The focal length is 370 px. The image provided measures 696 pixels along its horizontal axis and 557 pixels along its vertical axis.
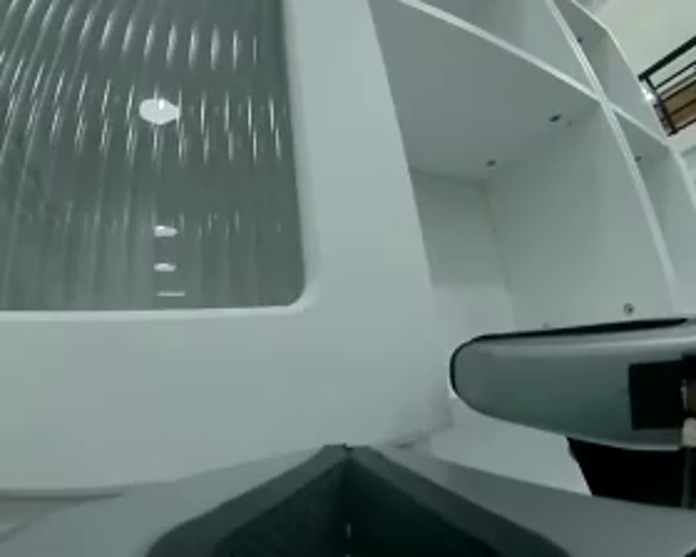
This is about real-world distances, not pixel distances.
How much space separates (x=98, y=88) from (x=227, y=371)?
13.6 cm

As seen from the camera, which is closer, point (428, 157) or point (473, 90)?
point (473, 90)

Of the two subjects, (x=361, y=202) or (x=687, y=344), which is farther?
(x=361, y=202)

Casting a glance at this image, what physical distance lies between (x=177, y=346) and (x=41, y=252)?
6.3 centimetres

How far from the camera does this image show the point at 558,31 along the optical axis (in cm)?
46.4

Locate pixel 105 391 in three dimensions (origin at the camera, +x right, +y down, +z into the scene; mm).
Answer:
(-79, 38, 108)

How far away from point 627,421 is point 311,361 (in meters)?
0.106

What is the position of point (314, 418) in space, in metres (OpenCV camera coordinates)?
(-0.012, 0.053, 0.136)

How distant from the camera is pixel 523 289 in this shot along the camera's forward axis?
1.816 ft

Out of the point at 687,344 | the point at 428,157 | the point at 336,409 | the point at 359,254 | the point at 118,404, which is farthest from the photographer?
the point at 428,157

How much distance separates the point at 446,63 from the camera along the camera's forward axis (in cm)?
34.6

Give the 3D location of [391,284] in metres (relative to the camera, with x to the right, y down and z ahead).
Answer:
(0.019, 0.003, 0.165)

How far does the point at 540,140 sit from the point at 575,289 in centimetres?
22.5

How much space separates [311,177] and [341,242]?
0.105 feet

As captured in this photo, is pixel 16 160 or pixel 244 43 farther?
pixel 244 43

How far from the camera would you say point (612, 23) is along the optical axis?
3.344 m

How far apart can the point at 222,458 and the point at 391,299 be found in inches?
3.66

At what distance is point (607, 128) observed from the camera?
41.9 centimetres

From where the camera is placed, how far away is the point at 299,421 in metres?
0.133

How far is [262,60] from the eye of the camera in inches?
6.90

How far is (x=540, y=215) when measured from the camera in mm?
520

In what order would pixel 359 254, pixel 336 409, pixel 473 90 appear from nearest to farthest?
pixel 336 409
pixel 359 254
pixel 473 90

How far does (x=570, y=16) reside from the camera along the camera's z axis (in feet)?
1.929
